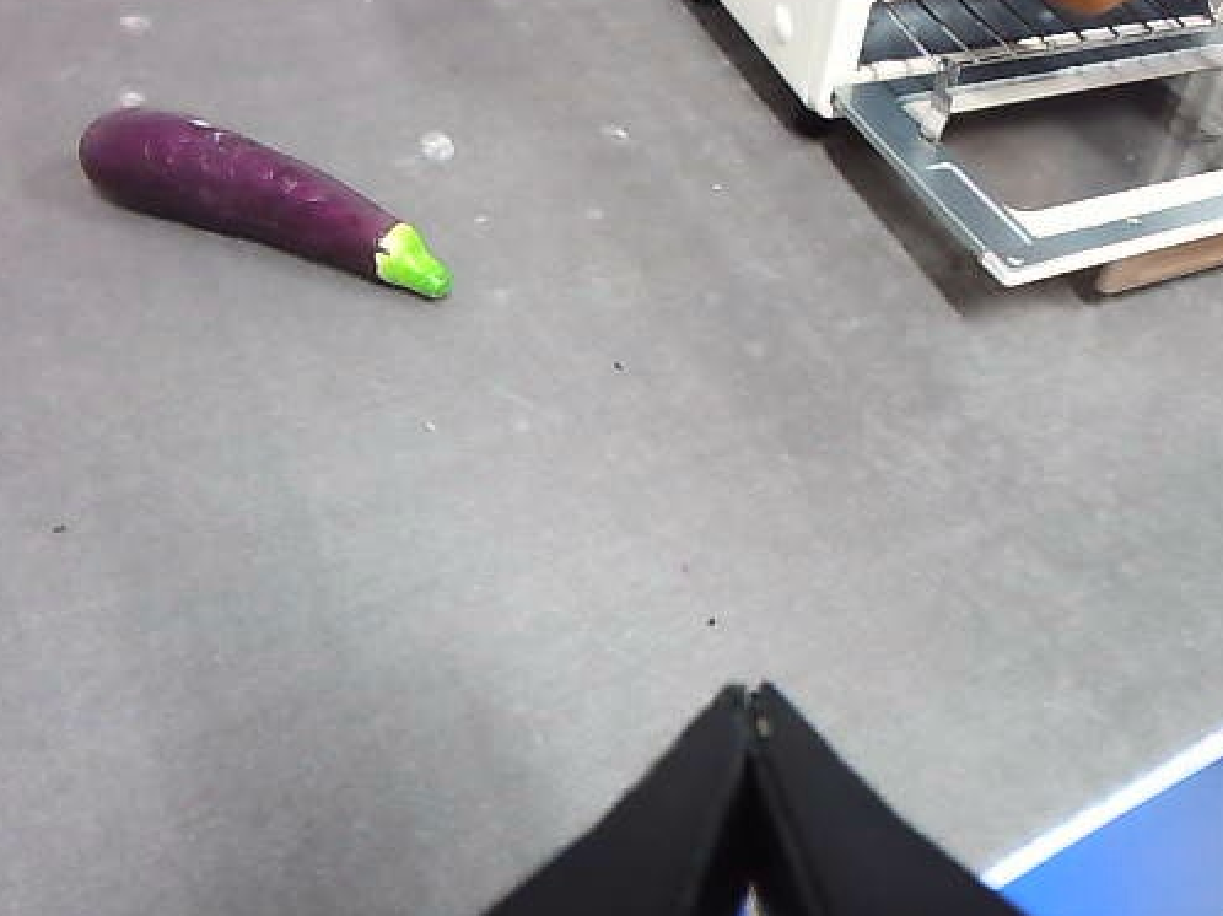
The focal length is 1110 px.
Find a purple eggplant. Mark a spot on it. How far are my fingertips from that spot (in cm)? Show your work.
Where the fingertips would meet: at (756, 762), depth ≈ 12.3 cm
Purple eggplant: at (180, 168), depth ≈ 47.4 cm
Forward = object depth - fingertip depth = 47.4 - 12.3 = 35.1 cm
Right of the fingertips ≈ -24.1 cm
Down from the fingertips ≈ -16.8 cm
Distance = sqrt(forward^2 + right^2 + down^2) = sqrt(35.1^2 + (-24.1)^2 + (-16.8)^2) = 45.8 cm
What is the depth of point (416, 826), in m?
0.35
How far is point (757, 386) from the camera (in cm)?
49.0
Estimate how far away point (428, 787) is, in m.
0.36
